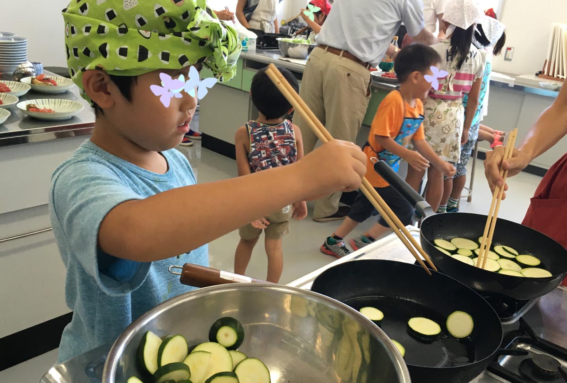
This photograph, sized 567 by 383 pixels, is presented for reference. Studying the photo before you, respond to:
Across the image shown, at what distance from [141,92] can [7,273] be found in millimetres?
1223

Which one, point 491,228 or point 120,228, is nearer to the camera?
point 120,228

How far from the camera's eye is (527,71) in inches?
188

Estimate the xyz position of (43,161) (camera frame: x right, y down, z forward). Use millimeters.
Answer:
(-830, -105, 1536)

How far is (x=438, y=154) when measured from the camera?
9.48 ft

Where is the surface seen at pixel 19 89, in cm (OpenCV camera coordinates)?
(-105, -41, 177)

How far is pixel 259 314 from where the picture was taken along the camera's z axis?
0.73 metres

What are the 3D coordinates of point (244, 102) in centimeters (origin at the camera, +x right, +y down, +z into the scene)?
(-32, -74, 371)

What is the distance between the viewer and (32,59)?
3.64 meters

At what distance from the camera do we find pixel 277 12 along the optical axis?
5.87 metres

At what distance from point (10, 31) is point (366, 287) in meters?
3.67

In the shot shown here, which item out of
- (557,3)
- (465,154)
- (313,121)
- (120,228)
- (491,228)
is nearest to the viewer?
(120,228)

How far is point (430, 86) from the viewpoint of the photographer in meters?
2.46

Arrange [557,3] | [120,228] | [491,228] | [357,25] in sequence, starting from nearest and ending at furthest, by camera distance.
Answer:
[120,228], [491,228], [357,25], [557,3]

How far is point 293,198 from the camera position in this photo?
62 cm

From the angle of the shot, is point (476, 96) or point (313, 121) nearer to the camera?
point (313, 121)

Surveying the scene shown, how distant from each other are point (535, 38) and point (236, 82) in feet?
10.6

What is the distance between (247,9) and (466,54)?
2889 millimetres

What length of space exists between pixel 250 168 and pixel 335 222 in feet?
4.00

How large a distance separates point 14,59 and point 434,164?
2.17 meters

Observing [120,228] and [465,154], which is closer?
[120,228]

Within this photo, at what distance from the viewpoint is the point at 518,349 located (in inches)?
31.6

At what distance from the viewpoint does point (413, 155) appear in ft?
7.61
